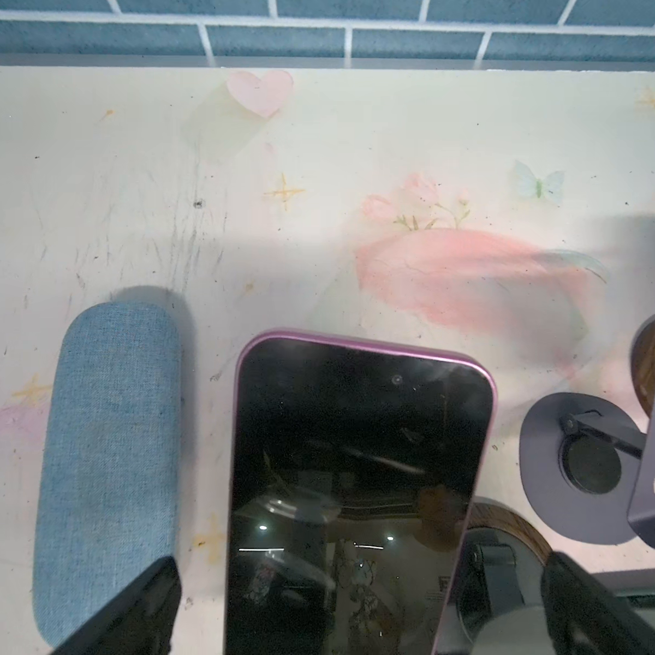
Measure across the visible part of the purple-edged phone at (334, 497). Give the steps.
True span ≈ 6.8 cm
Edge pixels: (231, 492), (468, 505)
Span in pixels = √((468 − 231)² + (505 − 492)²) = 237 px
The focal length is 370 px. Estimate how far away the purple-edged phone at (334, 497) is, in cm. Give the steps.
Distance = focal length × true span ÷ span in pixels = 370 × 6.8 ÷ 237 = 10.6 cm
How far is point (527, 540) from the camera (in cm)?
20.1
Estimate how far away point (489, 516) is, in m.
0.20
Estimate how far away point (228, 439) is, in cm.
21.6
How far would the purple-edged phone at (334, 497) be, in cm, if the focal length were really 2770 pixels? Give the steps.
Distance = focal length × true span ÷ span in pixels = 2770 × 6.8 ÷ 237 = 79.5 cm
